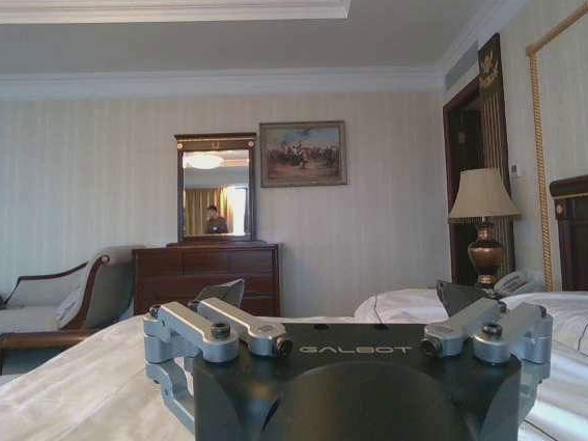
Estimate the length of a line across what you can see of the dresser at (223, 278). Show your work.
True span ≈ 112.4 cm
Endpoints: (135, 278), (278, 278)
Span in pixels = 278 − 135 = 143 px
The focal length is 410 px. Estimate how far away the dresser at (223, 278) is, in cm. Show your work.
Depth = focal length × true span ÷ span in pixels = 410 × 112.4 ÷ 143 = 322.3 cm
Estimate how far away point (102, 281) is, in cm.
300.1
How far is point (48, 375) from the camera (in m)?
1.103
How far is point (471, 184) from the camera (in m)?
2.441
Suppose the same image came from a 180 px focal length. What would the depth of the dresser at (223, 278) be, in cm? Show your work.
Depth = focal length × true span ÷ span in pixels = 180 × 112.4 ÷ 143 = 141.5 cm
